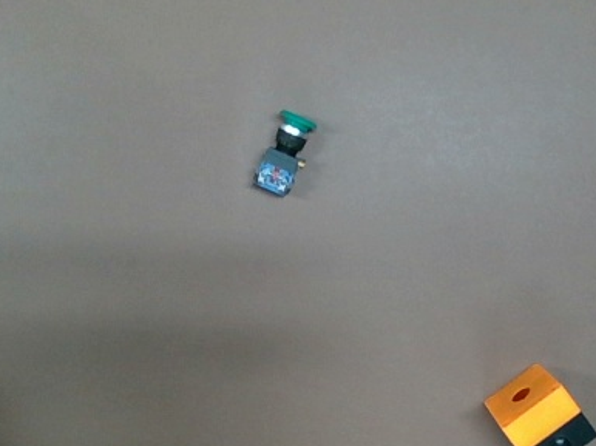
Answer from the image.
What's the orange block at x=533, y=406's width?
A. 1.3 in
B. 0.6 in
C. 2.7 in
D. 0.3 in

C.

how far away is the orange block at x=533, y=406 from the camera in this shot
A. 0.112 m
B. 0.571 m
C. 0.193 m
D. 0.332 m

B.

